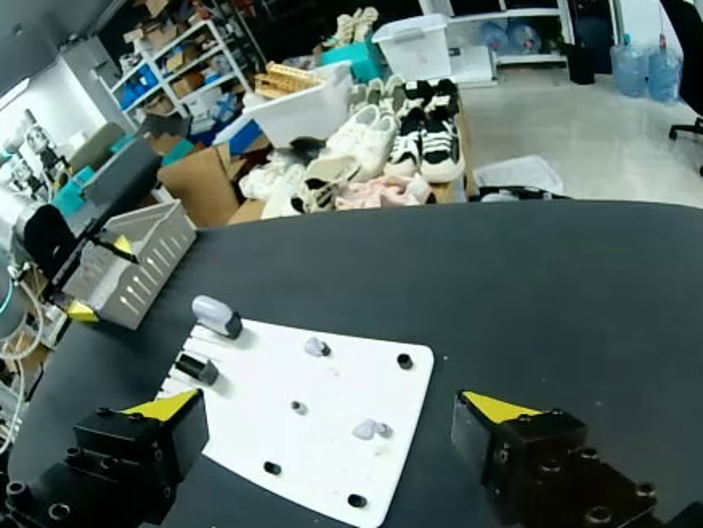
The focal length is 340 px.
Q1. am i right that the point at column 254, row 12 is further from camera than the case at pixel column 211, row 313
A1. Yep.

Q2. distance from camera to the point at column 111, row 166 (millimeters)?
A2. Around 1153 millimeters.

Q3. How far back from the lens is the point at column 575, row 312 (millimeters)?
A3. Around 251 millimeters.

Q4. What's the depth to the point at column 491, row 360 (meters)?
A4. Around 0.256 meters.

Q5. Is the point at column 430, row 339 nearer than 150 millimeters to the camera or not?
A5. Nope.

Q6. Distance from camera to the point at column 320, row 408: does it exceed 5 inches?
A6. Yep.

